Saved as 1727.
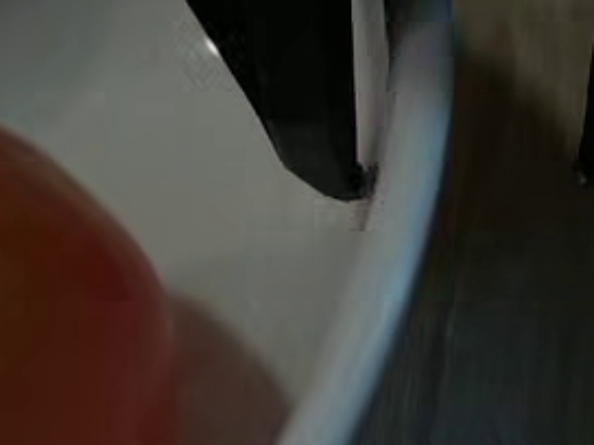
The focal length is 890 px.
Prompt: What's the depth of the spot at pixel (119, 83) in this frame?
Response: About 143 mm

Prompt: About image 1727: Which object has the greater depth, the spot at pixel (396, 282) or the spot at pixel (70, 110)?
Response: The spot at pixel (70, 110)

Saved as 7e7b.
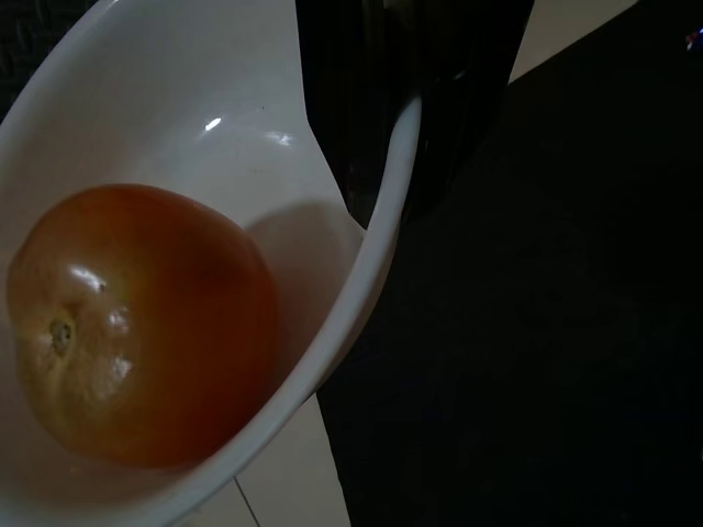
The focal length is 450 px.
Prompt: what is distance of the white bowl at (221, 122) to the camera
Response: About 158 mm

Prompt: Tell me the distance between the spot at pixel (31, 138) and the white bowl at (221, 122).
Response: About 64 mm

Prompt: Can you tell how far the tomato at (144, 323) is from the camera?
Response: About 90 mm

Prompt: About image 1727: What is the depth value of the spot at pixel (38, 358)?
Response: About 88 mm

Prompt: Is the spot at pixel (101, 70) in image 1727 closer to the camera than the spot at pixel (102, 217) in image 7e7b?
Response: No

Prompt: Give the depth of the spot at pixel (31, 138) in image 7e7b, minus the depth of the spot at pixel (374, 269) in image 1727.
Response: 79 mm

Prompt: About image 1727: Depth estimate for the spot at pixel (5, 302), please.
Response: About 86 mm

